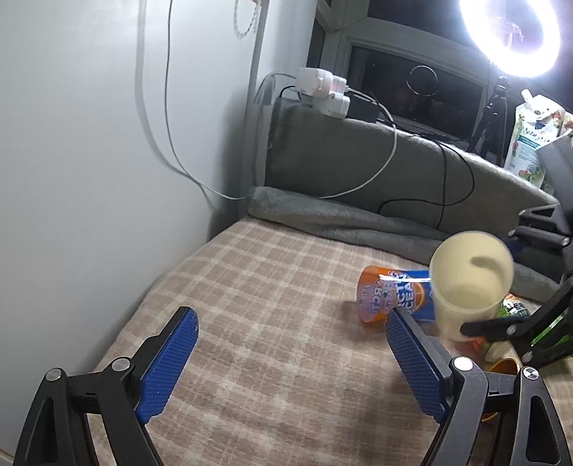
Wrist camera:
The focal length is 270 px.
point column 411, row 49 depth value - 84.0 centimeters
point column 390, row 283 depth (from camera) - 26.1 centimeters
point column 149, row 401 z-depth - 6.1 centimeters
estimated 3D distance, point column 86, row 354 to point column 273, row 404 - 23.1 centimeters
